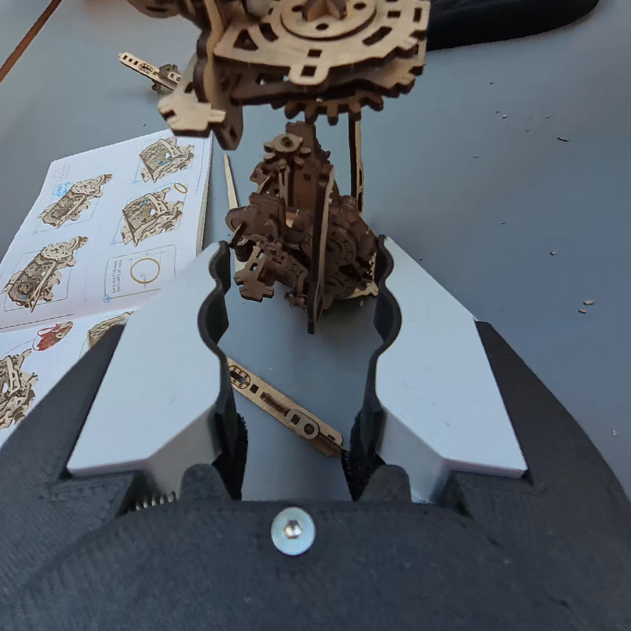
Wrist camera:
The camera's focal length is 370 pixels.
(1) Need depth of pixel <12, 337> from the camera. I need it in cm. Leave out the unit.
Solution: 21.0
(2) Who's closer to the camera, pixel <83, 230> or pixel <503, 231>?
Solution: pixel <503, 231>
(3) Which one is deeper in the image, pixel <377, 154> or pixel <161, 604>?
Solution: pixel <377, 154>
(4) Pixel <130, 538> and pixel <566, 138>: which one is nearer to the camera?
Solution: pixel <130, 538>
(5) How far is pixel <130, 538> away from pixel <377, 154>? I need it in cm. Leave out the unit.
Solution: 21.5
